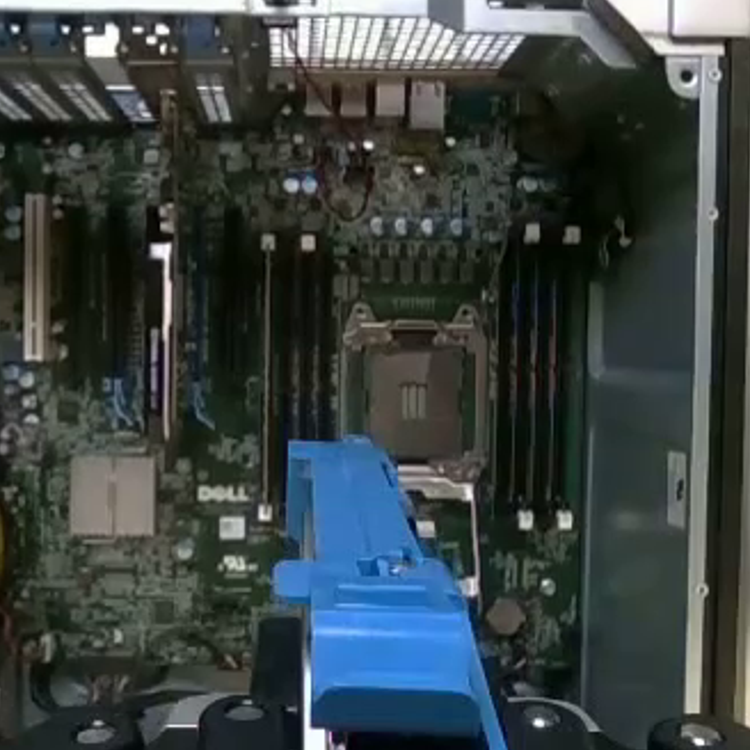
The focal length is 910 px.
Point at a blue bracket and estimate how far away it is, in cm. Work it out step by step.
Location: (392, 639)
Endpoints: (311, 679), (475, 652)
Apparent size = sqrt((475 - 311)^2 + (679 - 652)^2) = 166 px
Actual size: about 2.1 cm
Distance = focal length * actual size / apparent size = 910 * 2.1 / 166 = 11.5 cm
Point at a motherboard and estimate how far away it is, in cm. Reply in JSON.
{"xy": [204, 298], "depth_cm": 48.2}
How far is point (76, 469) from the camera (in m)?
0.484
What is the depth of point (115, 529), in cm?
48.5
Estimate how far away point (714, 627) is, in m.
0.341
